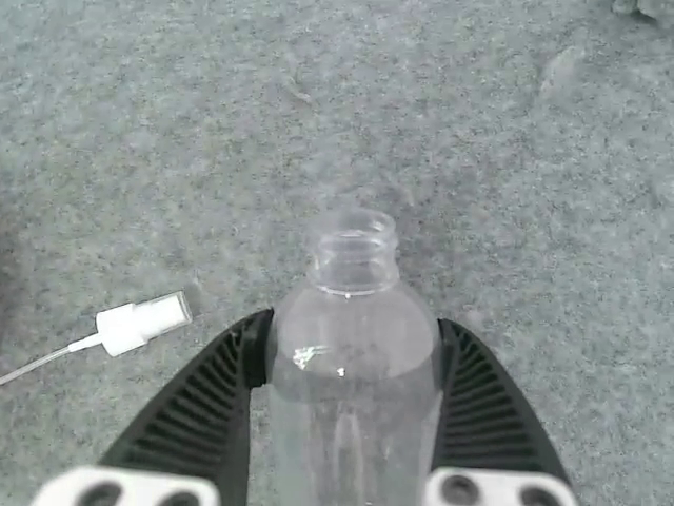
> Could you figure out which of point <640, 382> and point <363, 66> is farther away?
point <363, 66>
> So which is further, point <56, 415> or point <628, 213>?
point <628, 213>
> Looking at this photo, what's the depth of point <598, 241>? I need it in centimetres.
27.5 cm
